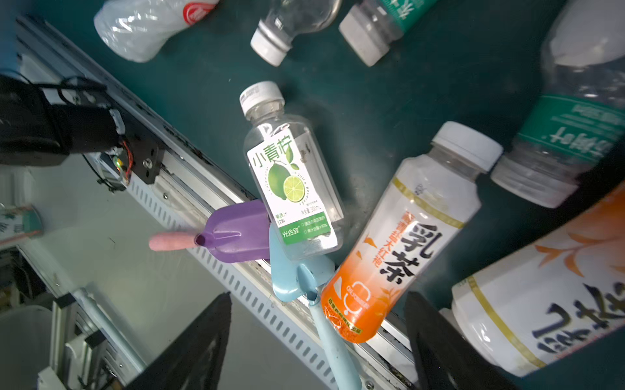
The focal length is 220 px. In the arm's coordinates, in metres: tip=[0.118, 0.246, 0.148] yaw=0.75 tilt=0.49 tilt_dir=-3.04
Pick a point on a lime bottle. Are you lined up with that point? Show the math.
Lime bottle: at (292, 182)
Spot straight below the gripper: (366, 209)
Offset right in the image ~ -0.062 m
Offset up in the image ~ 0.029 m
Image right, in the arm's axes = (cos(yaw), sin(yaw)) = (cos(0.75), sin(0.75)) = (0.732, 0.682)
Image up, in the arm's axes = (-sin(yaw), cos(yaw)) = (-0.682, 0.732)
Move = offset right * image right + offset up * image up = -0.062 * (0.732, 0.682) + 0.029 * (-0.682, 0.732) = (-0.065, -0.021) m
Goal = tip + move = (0.118, 0.246) + (-0.065, -0.021) = (0.053, 0.225) m
Distance to move = sqrt((-0.065)**2 + (-0.021)**2) = 0.068 m
Lined up (within 0.02 m)? 0.068 >= 0.02, so no
